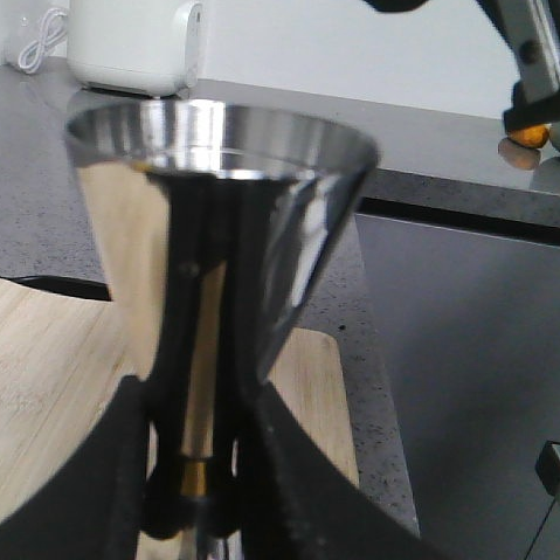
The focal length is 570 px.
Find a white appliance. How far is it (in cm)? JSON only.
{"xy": [137, 42], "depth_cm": 89.2}
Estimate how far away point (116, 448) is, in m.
0.080
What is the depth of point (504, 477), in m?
0.837
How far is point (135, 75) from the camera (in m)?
0.911
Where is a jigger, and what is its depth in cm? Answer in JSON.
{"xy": [221, 208], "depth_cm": 6.8}
